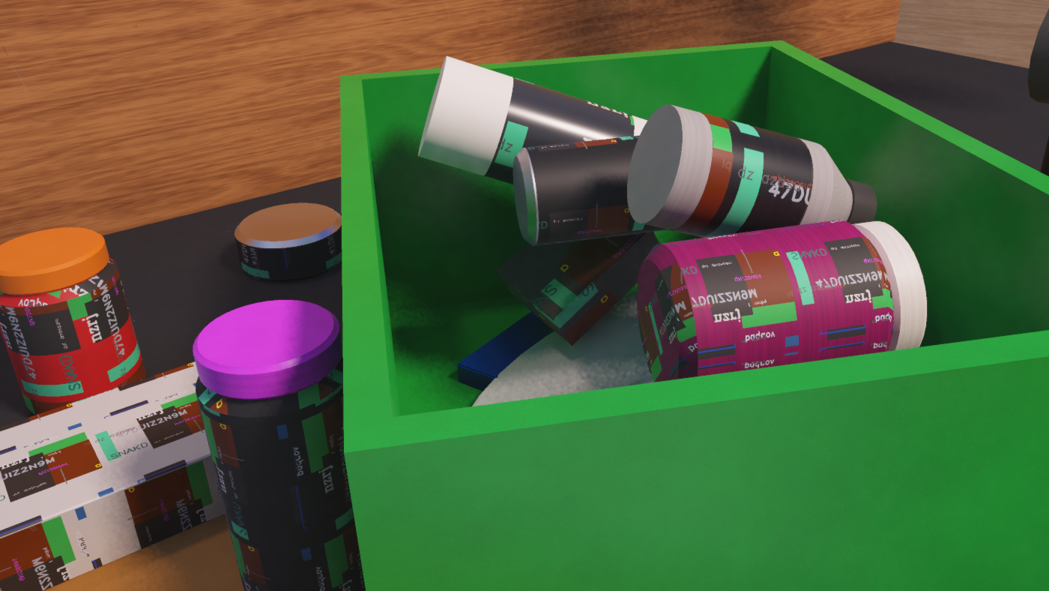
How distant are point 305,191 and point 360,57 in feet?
0.459

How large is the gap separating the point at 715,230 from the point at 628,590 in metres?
0.195

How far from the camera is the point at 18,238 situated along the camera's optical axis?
55.5cm

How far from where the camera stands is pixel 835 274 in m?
0.378

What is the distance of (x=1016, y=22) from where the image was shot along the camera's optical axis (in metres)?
3.246

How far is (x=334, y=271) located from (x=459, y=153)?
0.245m

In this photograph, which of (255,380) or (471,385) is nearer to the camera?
(255,380)

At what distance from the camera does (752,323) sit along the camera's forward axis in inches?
14.60

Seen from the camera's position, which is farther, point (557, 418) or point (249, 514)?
point (249, 514)

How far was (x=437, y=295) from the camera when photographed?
0.662 meters

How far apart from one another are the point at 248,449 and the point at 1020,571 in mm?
285

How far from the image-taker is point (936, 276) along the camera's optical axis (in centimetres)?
46.4

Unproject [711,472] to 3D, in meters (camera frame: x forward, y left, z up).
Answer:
(0.269, -0.054, -0.052)

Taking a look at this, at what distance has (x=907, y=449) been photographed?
0.915 ft

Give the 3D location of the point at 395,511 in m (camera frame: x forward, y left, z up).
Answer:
(0.255, 0.035, -0.059)

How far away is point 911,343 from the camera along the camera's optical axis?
0.390 m

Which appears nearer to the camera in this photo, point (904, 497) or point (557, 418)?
point (557, 418)

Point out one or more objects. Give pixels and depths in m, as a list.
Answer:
- bottle [735, 178]: 0.411 m
- can [290, 242]: 0.705 m
